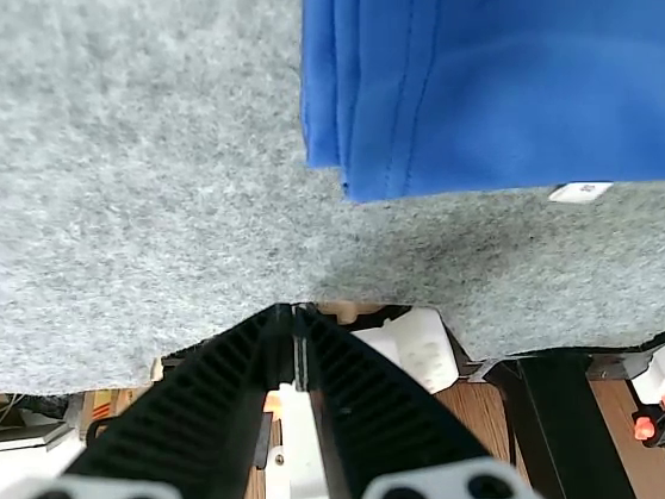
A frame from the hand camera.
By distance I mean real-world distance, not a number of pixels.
Q1. distance from the point at (16, 280) to the point at (18, 176)? Tell me briefly.
A1. Roughly 5.6 cm.

Q2. distance from the point at (383, 380) to the point at (580, 276)? Tell me briefly.
A2. Roughly 15.0 cm.

Q3. distance from the point at (115, 231) to the point at (474, 232)? Tell me briefly.
A3. Roughly 12.0 cm.

Q4. As seen in the photo, which lies farther from the camera: the point at (383, 380) or the point at (474, 232)? Answer in a sentence.
A4. That's the point at (474, 232).

Q5. Tell me if the point at (580, 276) is nearer to the camera than 13 cm.
A5. No.

Q6. Does the point at (16, 280) or the point at (31, 370) sit farther from the camera? Answer in a sentence.
A6. The point at (31, 370) lies farther out.

Q7. How far does the camera sit from the point at (18, 176)? Tell me briefly.
A7. 14.6 cm, roughly.

